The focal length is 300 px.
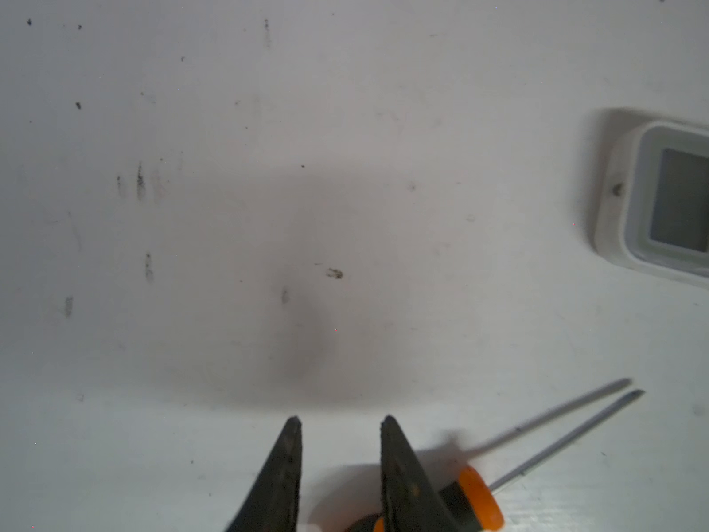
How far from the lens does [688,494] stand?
0.421 feet

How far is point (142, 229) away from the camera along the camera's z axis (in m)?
0.132

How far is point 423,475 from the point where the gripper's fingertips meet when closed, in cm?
3.2

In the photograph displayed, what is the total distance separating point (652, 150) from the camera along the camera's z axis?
12.1 centimetres

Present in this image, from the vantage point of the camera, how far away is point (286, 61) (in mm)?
138

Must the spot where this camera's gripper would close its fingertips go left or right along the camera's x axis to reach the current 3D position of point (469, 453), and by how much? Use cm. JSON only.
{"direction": "right", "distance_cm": 5.3}

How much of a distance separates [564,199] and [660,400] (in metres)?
0.085

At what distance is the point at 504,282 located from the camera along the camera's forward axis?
0.132 m

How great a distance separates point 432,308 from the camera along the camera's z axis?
13.1 centimetres

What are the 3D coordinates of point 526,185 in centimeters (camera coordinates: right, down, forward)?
(7.5, -3.3, 13.5)

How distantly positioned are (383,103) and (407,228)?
0.055 metres

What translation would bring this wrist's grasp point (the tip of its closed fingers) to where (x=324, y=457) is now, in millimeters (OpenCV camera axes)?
(-7, 27, 32)

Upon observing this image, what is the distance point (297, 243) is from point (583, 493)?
152mm

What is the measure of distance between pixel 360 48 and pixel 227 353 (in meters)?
0.144

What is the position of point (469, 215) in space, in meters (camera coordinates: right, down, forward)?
(0.050, -0.021, 0.134)

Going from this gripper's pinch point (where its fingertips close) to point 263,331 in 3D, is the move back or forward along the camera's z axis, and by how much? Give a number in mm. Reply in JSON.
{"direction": "forward", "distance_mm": 35}

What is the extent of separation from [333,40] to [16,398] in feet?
0.688

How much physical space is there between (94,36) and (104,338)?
137mm

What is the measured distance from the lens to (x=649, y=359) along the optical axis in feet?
0.430

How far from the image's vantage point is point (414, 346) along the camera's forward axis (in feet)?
0.427

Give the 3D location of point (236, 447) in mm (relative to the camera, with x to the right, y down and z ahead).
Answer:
(-51, 72, 127)

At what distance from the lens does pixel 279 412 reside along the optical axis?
0.128 m
